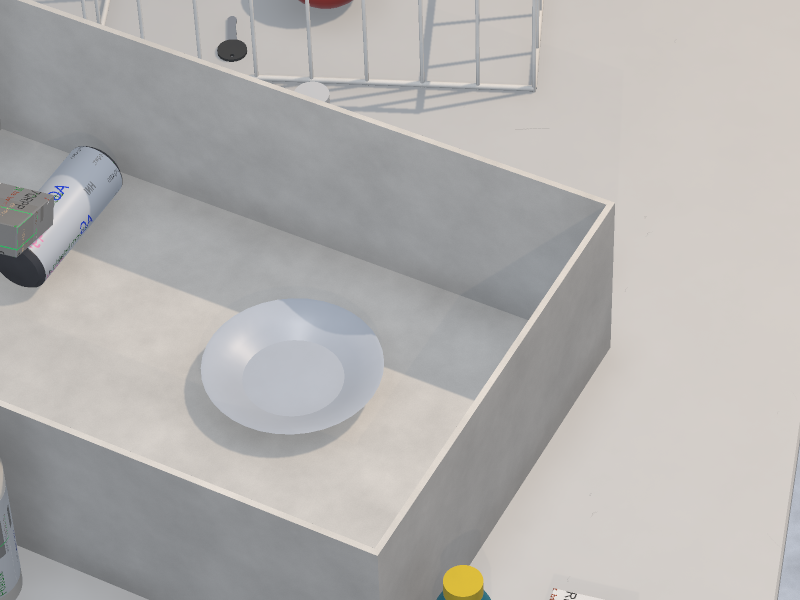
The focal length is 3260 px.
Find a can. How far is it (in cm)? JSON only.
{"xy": [72, 214], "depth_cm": 276.4}
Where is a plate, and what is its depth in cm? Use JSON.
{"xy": [292, 366], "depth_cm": 269.2}
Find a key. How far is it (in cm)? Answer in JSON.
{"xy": [232, 44], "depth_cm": 297.0}
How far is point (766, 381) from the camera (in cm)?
267.7
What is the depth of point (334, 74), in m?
2.944
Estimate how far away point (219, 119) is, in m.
2.745
